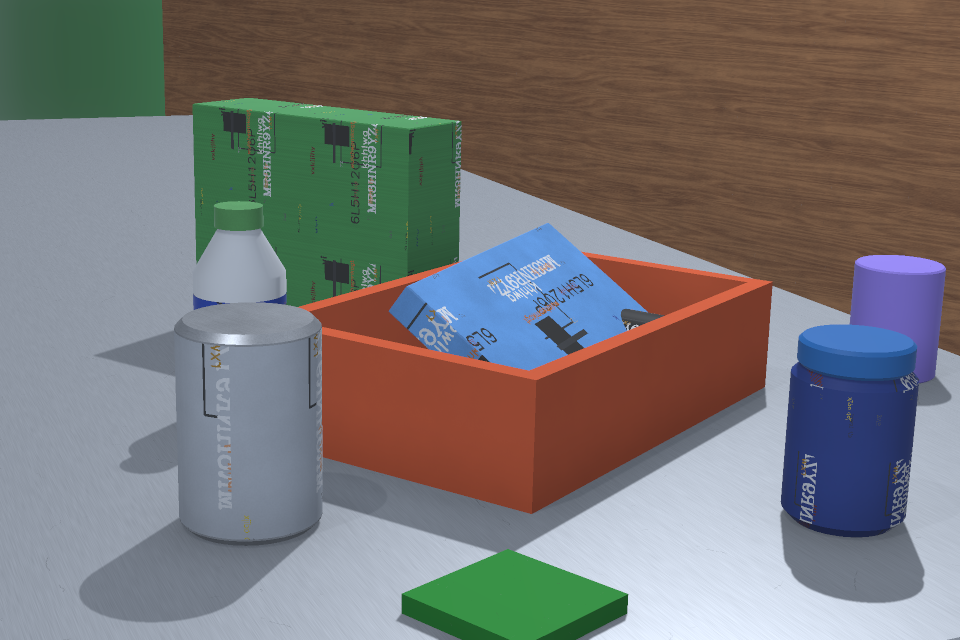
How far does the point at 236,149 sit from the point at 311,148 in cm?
7.4

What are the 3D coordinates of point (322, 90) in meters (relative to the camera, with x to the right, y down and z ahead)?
(-0.589, -0.858, 5.687)

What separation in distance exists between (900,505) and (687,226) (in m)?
4.006

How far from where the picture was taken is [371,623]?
68.4 cm

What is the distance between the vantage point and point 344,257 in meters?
1.090

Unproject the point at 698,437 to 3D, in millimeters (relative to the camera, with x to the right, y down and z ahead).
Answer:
(136, 73, 947)

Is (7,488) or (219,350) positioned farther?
(7,488)

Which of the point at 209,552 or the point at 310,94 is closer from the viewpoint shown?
the point at 209,552

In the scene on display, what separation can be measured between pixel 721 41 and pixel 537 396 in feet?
12.885

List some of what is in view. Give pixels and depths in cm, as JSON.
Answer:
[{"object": "tile", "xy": [514, 601], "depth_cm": 68.7}, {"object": "box", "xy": [332, 189], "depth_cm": 108.4}]

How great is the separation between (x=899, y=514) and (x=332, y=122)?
488mm

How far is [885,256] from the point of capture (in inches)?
43.39

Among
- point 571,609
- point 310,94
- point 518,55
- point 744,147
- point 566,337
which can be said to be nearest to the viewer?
point 571,609

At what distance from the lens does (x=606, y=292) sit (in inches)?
40.86

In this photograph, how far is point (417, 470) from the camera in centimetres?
85.6

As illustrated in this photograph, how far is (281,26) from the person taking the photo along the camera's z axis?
18.922 ft

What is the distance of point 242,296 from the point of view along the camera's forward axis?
0.921 meters

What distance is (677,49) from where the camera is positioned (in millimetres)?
4669
